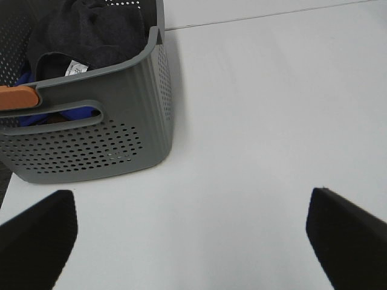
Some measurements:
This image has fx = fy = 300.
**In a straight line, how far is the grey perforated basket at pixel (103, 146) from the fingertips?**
282 mm.

